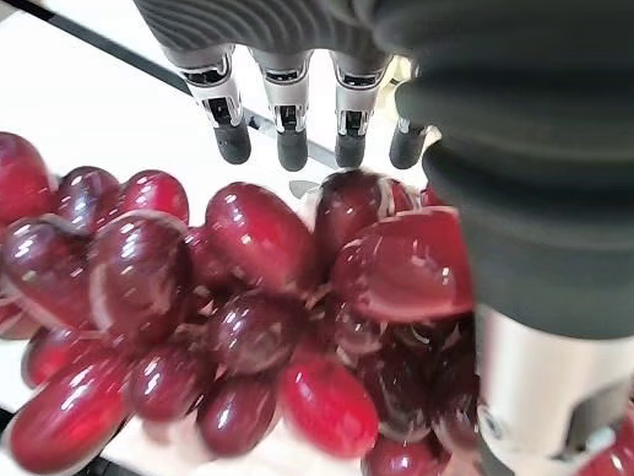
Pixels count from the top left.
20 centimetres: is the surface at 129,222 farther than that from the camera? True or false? false
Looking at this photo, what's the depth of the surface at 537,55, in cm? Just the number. 4.4
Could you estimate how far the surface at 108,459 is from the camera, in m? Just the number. 0.111
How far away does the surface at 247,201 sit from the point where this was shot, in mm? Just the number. 95
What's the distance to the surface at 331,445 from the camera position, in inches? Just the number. 3.6
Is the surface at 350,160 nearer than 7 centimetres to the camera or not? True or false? false
